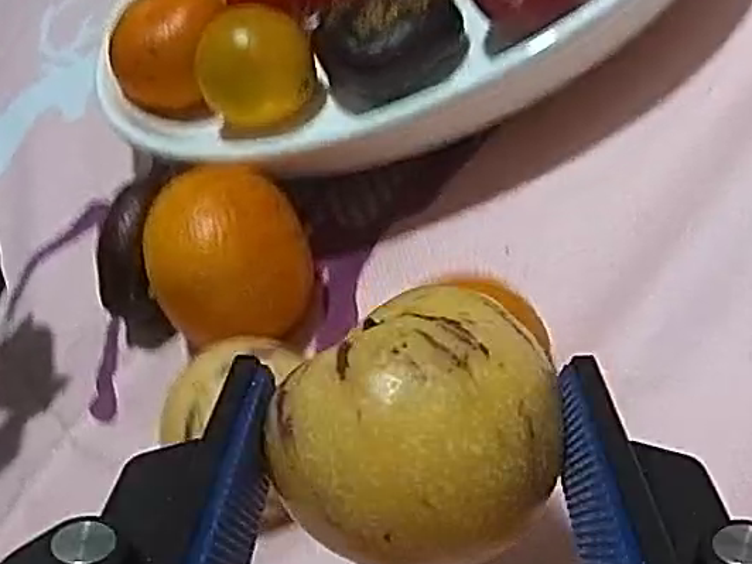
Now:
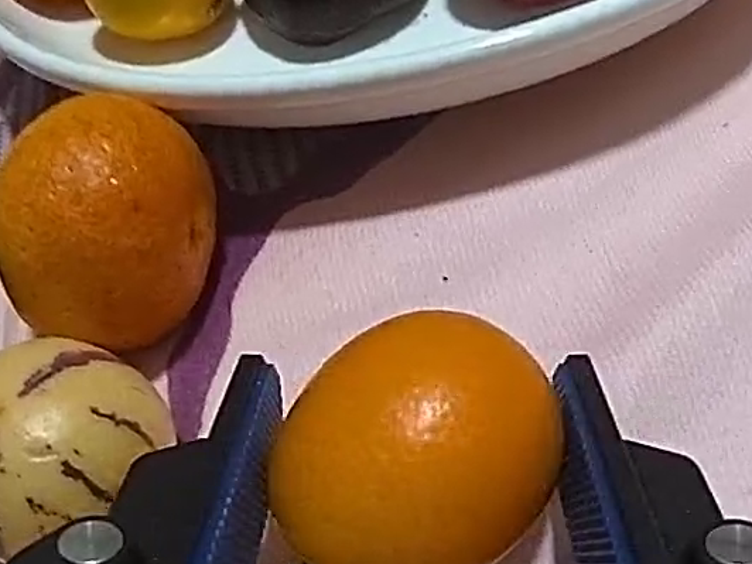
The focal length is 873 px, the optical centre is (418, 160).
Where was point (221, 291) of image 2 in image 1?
[334, 303]
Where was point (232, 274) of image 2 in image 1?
[344, 288]
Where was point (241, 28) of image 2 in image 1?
[330, 101]
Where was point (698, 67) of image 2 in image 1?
[684, 50]
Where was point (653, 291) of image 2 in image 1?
[660, 222]
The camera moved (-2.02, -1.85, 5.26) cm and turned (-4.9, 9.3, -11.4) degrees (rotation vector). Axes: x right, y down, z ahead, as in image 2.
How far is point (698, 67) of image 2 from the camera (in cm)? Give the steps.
Match in image 1: (684, 50)
Lens distortion: too large to triangulate
Depth ≈ 18.7 cm
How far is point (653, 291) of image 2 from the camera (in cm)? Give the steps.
Match in image 1: (660, 222)
Lens distortion: too large to triangulate
Depth ≈ 15.0 cm
